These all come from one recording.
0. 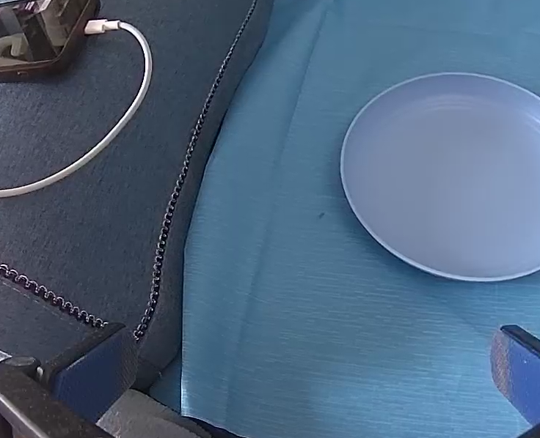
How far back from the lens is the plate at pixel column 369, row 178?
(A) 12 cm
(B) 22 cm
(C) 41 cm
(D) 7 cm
(C)
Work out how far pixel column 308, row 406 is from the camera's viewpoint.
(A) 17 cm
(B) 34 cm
(B)
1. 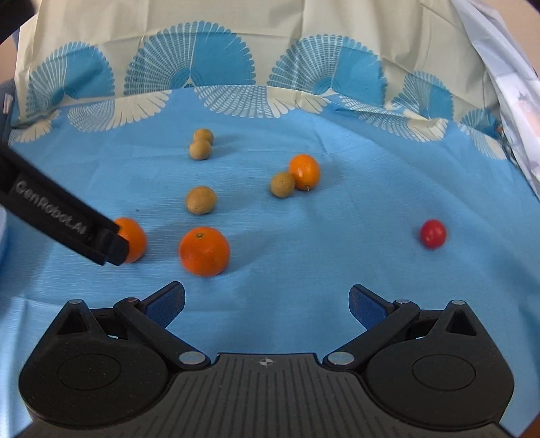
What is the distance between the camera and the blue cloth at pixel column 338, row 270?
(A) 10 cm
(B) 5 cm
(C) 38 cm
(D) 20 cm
(D)
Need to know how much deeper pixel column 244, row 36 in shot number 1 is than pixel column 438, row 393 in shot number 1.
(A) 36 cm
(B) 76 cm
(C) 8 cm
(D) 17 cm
(A)
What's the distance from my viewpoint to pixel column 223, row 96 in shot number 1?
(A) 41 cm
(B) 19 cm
(A)
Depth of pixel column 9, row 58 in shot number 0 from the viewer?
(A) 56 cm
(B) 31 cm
(B)
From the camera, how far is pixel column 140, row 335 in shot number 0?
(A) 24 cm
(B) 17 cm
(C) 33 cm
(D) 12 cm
(C)
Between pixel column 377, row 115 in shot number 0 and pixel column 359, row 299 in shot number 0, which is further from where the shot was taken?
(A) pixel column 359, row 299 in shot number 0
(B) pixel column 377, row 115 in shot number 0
(B)
